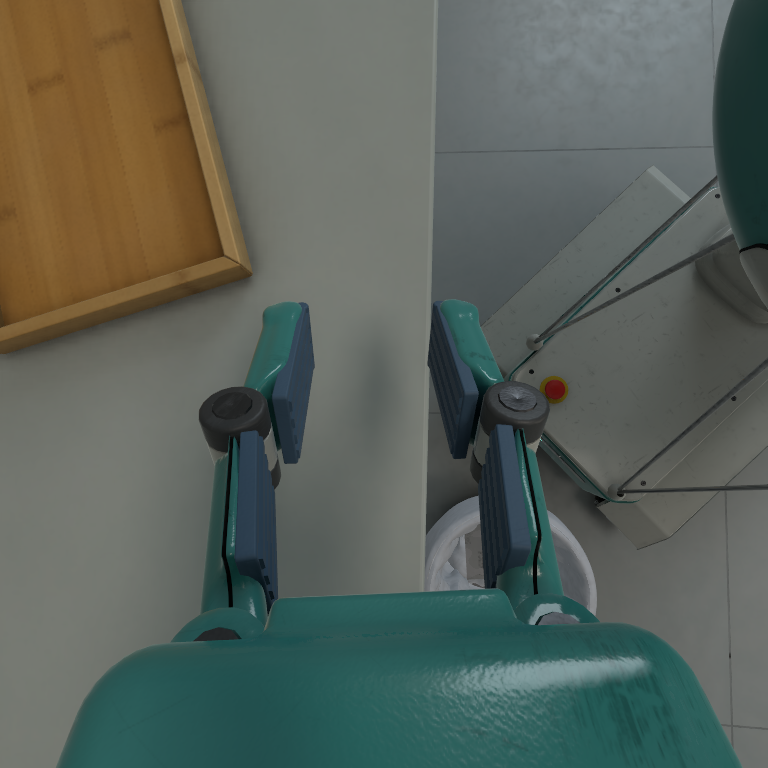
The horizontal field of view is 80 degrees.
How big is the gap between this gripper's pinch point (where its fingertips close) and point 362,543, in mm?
115

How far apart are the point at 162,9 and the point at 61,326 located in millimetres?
167

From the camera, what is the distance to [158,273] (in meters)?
0.232

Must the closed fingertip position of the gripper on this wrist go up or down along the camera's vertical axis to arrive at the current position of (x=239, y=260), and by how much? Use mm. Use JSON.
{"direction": "up", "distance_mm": 51}

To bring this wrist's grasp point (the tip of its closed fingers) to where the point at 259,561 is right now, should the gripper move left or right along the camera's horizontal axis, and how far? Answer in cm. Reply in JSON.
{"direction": "left", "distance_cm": 1.7}

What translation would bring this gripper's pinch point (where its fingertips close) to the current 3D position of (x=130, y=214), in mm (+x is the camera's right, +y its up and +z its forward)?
(-128, 81, 100)

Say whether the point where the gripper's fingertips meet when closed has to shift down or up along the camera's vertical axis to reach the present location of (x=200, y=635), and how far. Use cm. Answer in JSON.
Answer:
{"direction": "down", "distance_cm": 4.2}

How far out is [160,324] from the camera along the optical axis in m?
0.234

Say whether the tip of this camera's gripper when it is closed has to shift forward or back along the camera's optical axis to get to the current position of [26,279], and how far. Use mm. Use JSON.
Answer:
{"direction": "forward", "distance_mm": 102}

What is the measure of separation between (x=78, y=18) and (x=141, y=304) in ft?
0.549

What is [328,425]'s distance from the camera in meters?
0.222

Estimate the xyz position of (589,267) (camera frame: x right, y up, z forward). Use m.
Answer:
(0.385, 0.218, 0.855)

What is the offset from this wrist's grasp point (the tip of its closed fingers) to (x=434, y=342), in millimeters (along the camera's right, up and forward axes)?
(19, 6, 3)

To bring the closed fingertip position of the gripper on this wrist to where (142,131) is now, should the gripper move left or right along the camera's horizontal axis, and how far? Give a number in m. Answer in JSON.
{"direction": "left", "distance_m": 0.123}

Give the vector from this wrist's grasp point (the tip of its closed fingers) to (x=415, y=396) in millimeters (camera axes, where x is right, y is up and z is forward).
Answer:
(19, -13, 83)

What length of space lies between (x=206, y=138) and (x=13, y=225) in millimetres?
117

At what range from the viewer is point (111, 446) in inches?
9.07

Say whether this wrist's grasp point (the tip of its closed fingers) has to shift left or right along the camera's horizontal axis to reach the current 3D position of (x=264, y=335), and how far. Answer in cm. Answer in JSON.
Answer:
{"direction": "left", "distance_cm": 2.9}

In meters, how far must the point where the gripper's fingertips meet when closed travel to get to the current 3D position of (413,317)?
0.091

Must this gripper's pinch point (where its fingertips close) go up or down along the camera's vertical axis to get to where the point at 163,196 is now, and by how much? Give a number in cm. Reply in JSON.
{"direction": "up", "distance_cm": 9.0}
